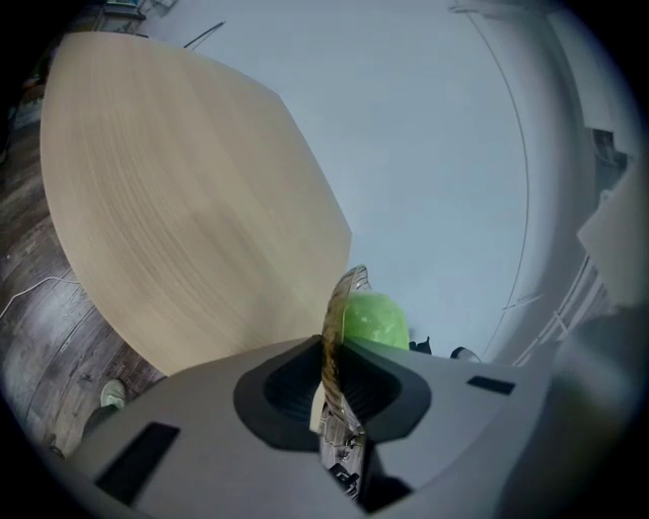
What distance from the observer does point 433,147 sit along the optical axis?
60.8 centimetres

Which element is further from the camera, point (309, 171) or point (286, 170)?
point (309, 171)

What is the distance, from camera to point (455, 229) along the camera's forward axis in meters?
0.82

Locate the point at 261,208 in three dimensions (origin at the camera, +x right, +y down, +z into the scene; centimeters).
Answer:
(-13.6, -10.9, 30.3)

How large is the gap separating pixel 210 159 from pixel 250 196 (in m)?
0.10

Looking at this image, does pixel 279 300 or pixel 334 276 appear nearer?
pixel 279 300

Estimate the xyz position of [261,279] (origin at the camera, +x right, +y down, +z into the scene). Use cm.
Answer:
(-11.2, 3.5, 25.5)

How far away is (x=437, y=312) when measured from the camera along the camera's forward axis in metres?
1.27

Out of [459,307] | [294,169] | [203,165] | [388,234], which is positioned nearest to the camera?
[203,165]

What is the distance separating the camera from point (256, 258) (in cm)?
25.8

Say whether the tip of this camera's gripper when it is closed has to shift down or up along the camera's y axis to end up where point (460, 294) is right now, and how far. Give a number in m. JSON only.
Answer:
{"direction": "down", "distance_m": 0.262}

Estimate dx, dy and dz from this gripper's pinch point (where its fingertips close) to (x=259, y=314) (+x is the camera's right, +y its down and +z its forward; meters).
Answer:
(-0.115, 0.037, 0.119)

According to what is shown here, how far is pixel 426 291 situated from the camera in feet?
3.77

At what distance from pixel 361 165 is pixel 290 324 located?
2.767 feet

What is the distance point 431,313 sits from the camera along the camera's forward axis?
1294mm

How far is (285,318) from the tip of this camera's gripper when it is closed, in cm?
19.8

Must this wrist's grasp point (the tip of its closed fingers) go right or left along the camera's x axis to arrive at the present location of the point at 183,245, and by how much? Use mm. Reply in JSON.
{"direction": "left", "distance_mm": 186}

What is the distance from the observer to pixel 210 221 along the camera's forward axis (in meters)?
0.19

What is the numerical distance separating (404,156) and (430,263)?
2.455 ft

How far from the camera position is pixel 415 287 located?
1.15m

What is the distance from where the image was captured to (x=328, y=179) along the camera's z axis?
0.83 m

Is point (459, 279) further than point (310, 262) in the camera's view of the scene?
Yes

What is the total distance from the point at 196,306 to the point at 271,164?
395 millimetres

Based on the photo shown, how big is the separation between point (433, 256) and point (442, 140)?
2.455ft

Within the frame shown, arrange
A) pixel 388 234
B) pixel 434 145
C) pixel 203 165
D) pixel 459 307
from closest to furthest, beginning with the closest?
1. pixel 203 165
2. pixel 434 145
3. pixel 388 234
4. pixel 459 307

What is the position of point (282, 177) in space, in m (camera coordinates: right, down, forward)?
(-0.127, -0.242, 0.414)

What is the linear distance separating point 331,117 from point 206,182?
79.1 centimetres
